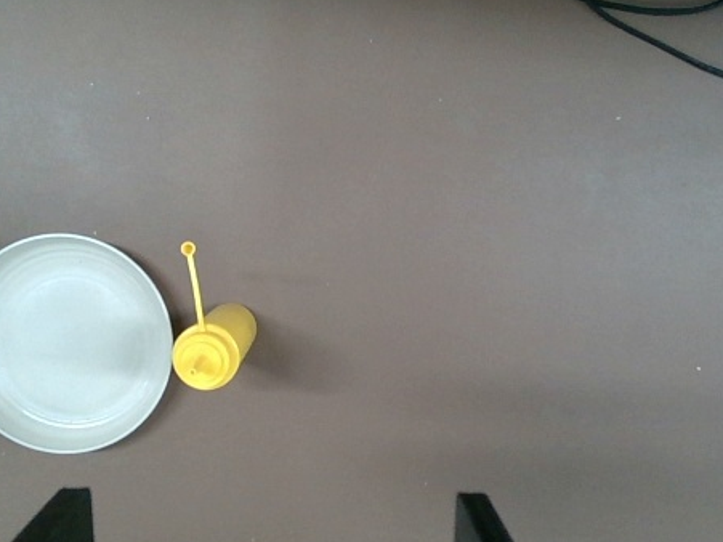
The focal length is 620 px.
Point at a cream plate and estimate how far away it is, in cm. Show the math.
Position in the image: (61, 321)
Edges: (62, 234), (62, 453)
Size in the image = 453 - 234 = 219 px
Physical size ~ 19.8 cm
Distance = focal length * physical size / size in the image = 620 * 19.8 / 219 = 56.1 cm
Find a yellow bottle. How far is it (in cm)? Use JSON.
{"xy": [210, 350], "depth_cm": 42.9}
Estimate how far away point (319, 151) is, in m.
0.567
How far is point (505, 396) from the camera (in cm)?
58.7
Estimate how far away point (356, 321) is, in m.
0.579
